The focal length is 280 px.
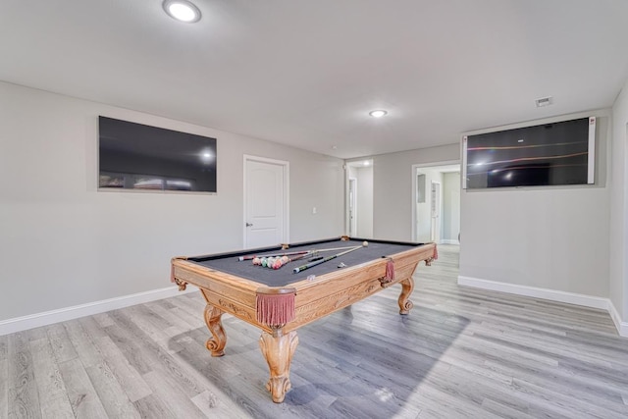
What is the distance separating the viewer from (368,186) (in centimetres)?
830

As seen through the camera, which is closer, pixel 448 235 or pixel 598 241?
pixel 598 241

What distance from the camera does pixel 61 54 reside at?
2.09 metres

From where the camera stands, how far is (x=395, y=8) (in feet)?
5.20

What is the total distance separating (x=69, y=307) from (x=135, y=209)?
118 cm

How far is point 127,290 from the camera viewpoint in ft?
10.7

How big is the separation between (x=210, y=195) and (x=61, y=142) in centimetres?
167

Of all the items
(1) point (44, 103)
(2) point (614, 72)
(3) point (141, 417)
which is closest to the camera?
(3) point (141, 417)

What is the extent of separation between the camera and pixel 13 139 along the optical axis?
260 centimetres

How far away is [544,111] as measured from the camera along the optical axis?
10.7 feet

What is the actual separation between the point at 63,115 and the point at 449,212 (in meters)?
8.87

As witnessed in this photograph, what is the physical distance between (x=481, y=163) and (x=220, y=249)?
3996 millimetres

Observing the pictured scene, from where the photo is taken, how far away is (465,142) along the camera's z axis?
4.11 metres

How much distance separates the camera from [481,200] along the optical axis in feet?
13.1

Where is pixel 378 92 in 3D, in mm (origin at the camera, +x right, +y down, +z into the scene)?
(636, -1156, 2748)

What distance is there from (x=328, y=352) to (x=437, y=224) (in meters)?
7.10

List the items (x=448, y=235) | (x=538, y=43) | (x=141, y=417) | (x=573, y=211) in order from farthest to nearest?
(x=448, y=235) → (x=573, y=211) → (x=538, y=43) → (x=141, y=417)

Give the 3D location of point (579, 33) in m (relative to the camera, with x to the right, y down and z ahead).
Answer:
(1.73, -1.14, 1.81)

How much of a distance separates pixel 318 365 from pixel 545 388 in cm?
149

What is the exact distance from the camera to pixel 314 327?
2.75 meters

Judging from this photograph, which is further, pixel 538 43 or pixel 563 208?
pixel 563 208

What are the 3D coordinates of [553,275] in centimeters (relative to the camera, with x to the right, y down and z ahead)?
(300, 82, 347)
